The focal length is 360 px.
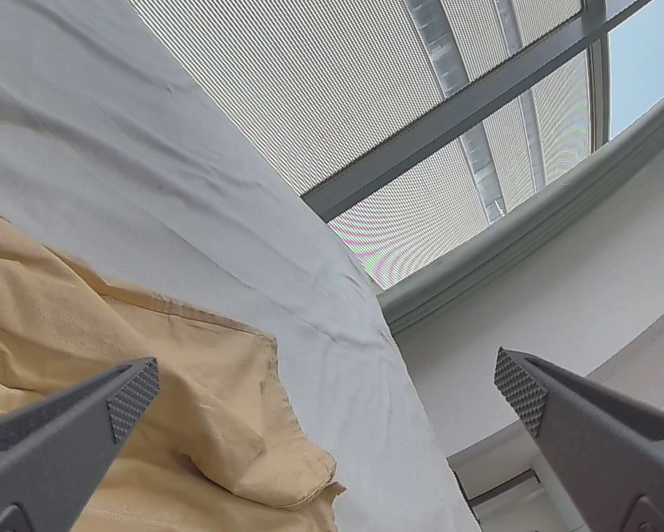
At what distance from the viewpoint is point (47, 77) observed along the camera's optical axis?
332 millimetres

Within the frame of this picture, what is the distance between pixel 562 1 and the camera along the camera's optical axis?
3.909 ft

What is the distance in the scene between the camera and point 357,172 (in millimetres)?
1503

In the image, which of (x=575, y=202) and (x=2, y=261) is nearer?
(x=2, y=261)

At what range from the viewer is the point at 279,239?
87.9cm

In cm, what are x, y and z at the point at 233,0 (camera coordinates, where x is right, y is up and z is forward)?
(-30.6, 79.8, 88.5)

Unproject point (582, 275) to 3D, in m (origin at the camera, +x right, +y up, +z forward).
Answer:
(1.469, -0.118, 1.915)

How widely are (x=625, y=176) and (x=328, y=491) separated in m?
2.52

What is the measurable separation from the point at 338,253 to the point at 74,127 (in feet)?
3.70

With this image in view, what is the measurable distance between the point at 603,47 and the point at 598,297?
53.02 inches

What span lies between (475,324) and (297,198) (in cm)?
140.0

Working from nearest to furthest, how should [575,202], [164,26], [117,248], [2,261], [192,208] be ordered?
[2,261], [117,248], [192,208], [164,26], [575,202]

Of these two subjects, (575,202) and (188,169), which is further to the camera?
(575,202)

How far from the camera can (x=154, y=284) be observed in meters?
0.39

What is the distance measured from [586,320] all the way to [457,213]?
38.42 inches

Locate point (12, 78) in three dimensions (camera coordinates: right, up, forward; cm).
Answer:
(-35.5, 18.5, 27.6)

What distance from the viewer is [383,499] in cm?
61.1

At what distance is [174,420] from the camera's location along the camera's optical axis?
0.857 feet

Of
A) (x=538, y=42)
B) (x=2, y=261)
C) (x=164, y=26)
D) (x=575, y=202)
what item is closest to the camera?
(x=2, y=261)

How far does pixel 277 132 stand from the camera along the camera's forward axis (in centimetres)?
129.9

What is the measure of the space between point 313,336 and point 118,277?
0.46 metres

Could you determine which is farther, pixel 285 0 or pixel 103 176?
pixel 285 0

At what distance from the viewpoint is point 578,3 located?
1219 mm
